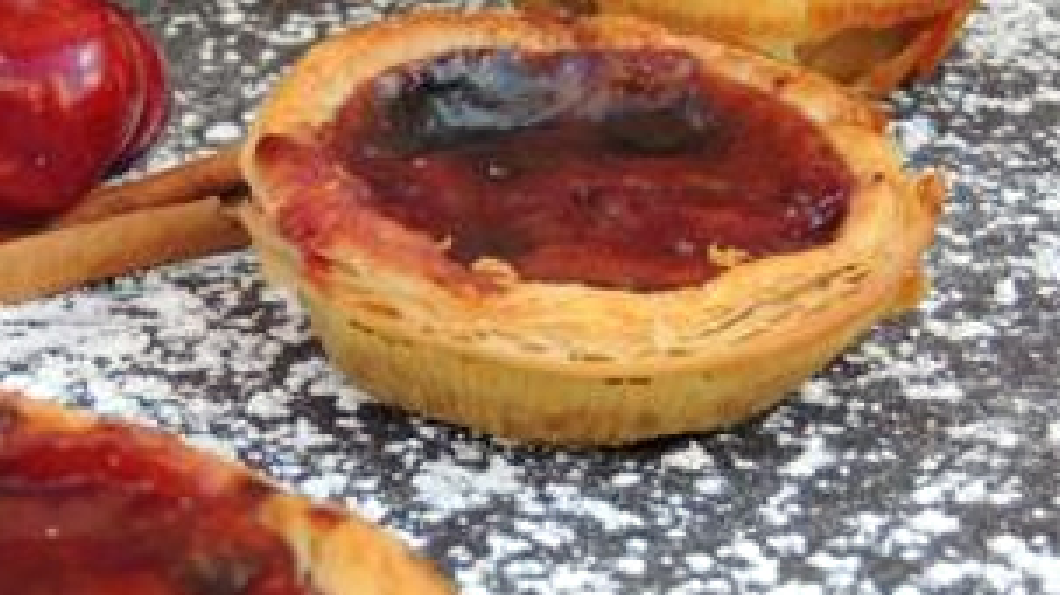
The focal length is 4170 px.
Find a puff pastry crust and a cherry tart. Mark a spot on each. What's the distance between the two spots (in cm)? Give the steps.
Puff pastry crust: pixel (575, 330), depth ≈ 42.3 cm
Cherry tart: pixel (582, 218), depth ≈ 44.1 cm
Offset in the image plane ≈ 1.2 cm
Depth offset = 44.1 - 42.3 = 1.8 cm
Total distance = sqrt(offset in the image plane^2 + depth offset^2) = sqrt(1.2^2 + 1.8^2) = 2.2 cm
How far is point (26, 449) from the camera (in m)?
0.39
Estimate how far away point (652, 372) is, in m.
0.42
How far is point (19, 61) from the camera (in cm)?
46.9
